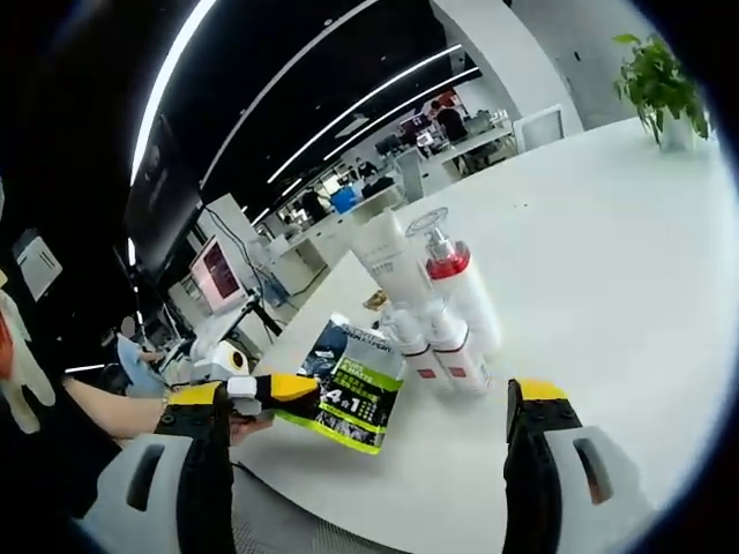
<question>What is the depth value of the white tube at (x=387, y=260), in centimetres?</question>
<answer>Its depth is about 23.0 centimetres.</answer>
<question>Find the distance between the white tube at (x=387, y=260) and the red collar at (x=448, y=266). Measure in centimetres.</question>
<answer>Around 6.0 centimetres.</answer>
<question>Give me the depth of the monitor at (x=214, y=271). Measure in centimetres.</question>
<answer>Roughly 74.5 centimetres from the viewpoint.</answer>
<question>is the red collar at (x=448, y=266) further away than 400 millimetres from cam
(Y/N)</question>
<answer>N</answer>
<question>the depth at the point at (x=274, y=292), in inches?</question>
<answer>Close to 154.6 inches.</answer>
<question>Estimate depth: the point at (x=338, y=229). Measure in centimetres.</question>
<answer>About 288.1 centimetres.</answer>
